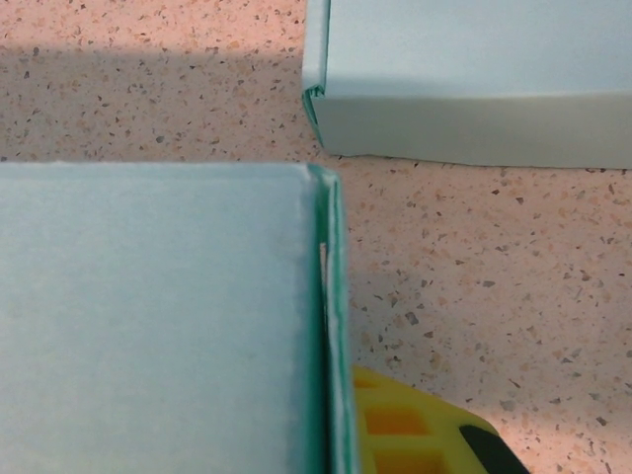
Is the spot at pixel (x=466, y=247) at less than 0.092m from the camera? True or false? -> False.
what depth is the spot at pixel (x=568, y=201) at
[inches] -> Somewhere near 5.2in.
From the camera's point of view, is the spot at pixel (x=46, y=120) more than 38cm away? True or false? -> False.
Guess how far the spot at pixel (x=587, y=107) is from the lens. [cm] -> 9.9cm from the camera.
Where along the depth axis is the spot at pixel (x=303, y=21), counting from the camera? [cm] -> Its depth is about 15.7cm.
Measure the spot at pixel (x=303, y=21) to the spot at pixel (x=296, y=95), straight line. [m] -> 0.033m or so.
